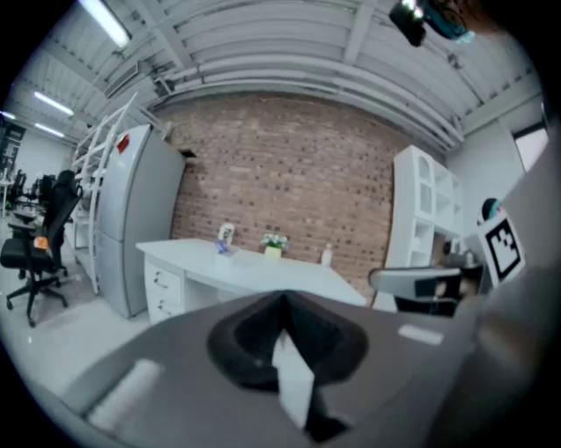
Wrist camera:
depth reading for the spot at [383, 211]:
1082 millimeters
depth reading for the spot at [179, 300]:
538 millimeters
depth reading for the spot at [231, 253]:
669 millimeters
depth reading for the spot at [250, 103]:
1163 millimeters
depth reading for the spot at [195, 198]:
1138 millimeters
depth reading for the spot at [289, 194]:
1111 millimeters
